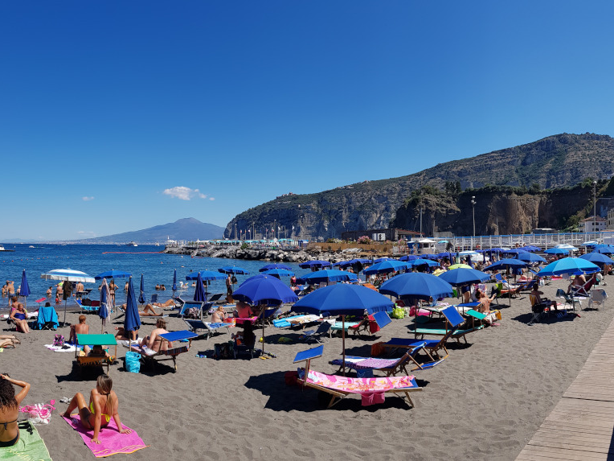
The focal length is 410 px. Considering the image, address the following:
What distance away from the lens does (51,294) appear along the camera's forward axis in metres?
25.3

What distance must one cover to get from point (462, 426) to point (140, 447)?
4.16 meters

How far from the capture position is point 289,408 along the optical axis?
6.36 meters

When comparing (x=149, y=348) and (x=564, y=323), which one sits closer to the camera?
(x=149, y=348)

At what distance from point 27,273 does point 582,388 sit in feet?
175

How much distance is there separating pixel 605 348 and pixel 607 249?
63.3 ft

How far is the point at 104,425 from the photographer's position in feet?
17.1

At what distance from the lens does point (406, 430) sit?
216 inches

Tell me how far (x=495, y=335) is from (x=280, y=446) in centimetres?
767

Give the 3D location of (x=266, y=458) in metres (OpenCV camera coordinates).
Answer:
(-0.47, 2.66, 4.75)

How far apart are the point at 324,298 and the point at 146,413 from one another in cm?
324

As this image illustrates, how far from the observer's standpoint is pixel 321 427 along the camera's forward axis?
18.5ft

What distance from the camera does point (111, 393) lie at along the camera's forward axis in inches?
209

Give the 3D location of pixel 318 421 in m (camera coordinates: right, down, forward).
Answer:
(0.16, 2.74, 5.85)

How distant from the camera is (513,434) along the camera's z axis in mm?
5234

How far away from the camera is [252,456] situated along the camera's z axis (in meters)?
4.80

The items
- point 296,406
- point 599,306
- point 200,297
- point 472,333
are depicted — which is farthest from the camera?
point 200,297

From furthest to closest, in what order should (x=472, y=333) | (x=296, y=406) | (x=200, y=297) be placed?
(x=200, y=297) → (x=472, y=333) → (x=296, y=406)

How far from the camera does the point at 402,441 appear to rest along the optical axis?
5181mm

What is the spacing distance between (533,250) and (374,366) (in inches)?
1163

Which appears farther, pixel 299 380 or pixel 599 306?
pixel 599 306

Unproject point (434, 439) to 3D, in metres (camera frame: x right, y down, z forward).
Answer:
(1.61, 2.64, 5.19)
